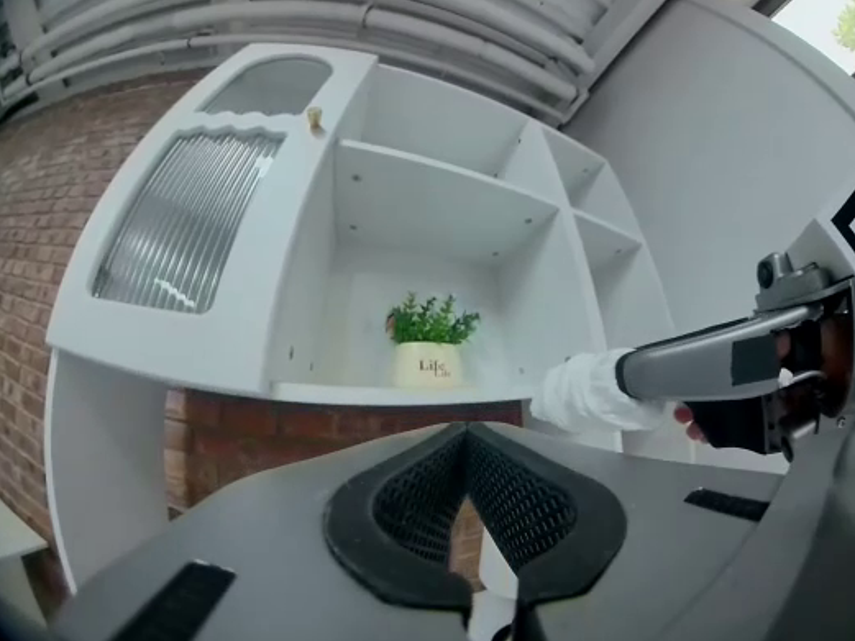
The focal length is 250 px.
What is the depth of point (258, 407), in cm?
37.7
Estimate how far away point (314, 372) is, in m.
0.358
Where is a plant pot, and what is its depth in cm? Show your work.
Location: (422, 363)
Endpoints: (394, 365), (461, 365)
Size in pixels = 461 - 394 = 67 px
True size ~ 10.6 cm
Depth = focal length * true size / size in pixels = 250 * 10.6 / 67 = 39.6 cm
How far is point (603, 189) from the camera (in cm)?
66.1
